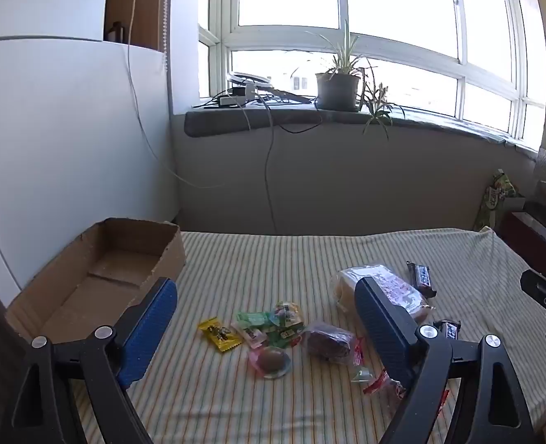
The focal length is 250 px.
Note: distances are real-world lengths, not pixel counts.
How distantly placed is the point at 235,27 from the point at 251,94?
2.669 feet

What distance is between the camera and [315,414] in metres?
0.178

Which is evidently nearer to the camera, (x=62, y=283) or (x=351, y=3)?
(x=62, y=283)

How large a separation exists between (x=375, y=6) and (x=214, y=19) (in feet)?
3.178

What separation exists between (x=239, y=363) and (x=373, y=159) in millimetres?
672

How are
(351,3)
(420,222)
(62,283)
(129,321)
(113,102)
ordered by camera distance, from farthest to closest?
(351,3) → (420,222) → (113,102) → (62,283) → (129,321)

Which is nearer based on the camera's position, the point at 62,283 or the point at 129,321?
the point at 129,321

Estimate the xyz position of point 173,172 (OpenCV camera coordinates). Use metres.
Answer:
(-0.307, -0.151, 0.730)

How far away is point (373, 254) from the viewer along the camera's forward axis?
1.287 feet

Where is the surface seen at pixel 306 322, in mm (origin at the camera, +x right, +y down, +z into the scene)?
(40, 119, 281)

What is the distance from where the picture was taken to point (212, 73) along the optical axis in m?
1.185

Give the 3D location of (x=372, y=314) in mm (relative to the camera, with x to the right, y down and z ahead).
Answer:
(39, 36, 89)

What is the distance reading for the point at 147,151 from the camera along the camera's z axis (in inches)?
22.14

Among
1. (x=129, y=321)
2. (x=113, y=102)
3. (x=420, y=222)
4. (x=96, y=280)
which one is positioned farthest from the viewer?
(x=420, y=222)

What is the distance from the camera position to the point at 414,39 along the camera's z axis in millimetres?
1092

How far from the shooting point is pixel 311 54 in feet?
3.928

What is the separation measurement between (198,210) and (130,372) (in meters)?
0.774

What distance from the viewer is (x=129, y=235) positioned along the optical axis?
1.224 feet

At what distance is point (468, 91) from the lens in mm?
1188

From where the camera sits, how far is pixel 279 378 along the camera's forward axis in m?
0.215

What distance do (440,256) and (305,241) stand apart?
24.8 centimetres

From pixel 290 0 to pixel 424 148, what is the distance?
1.135m

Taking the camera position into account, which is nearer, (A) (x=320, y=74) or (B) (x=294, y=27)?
(A) (x=320, y=74)
